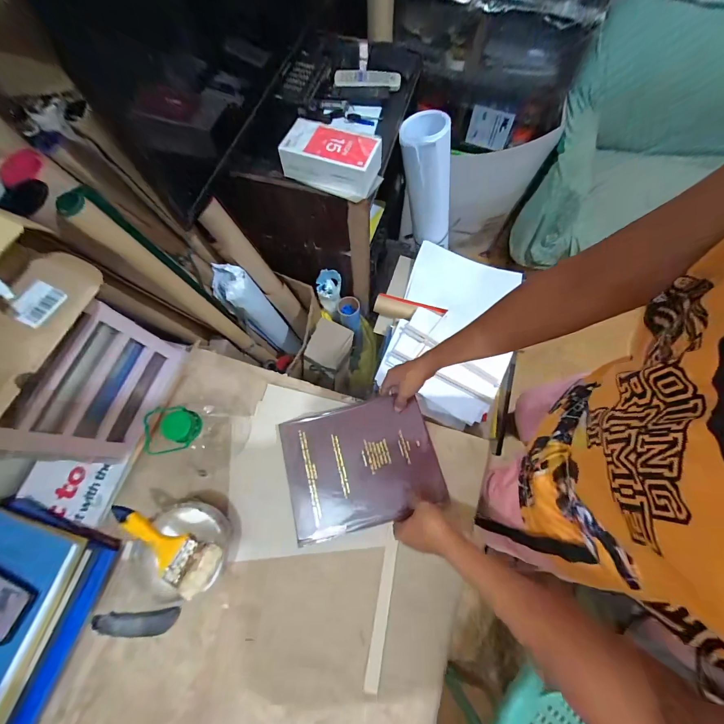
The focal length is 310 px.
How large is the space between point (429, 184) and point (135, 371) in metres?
0.876

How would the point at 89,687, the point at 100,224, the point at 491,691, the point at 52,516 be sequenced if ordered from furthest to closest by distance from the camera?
the point at 491,691 > the point at 52,516 > the point at 89,687 > the point at 100,224

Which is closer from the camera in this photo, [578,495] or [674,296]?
[674,296]

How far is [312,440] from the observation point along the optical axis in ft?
2.011

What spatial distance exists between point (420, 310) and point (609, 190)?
1.063 metres

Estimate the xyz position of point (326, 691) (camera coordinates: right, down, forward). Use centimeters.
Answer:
(-5.7, 53.2, 50.6)

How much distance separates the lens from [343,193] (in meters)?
0.659

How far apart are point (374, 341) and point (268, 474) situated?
0.575m

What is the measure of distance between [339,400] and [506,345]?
1.137ft

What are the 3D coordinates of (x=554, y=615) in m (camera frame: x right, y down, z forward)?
(0.199, 0.262, 0.324)

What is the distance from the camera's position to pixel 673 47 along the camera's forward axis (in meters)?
1.056

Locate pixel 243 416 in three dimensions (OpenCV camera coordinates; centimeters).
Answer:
(-24.5, 11.3, 64.7)

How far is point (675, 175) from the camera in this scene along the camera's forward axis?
1250 millimetres

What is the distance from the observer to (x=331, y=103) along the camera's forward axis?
2.402 ft

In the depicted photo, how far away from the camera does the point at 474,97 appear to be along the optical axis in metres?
1.118

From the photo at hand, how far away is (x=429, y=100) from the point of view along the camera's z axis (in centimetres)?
111.8

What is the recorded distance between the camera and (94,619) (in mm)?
546

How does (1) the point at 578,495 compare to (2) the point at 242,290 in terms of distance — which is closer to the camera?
(1) the point at 578,495

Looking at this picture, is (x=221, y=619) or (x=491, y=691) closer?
(x=221, y=619)

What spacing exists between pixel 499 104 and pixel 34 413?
156.6 centimetres

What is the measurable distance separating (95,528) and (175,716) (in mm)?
336

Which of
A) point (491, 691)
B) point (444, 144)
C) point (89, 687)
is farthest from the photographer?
point (491, 691)

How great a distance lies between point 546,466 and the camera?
0.470 meters
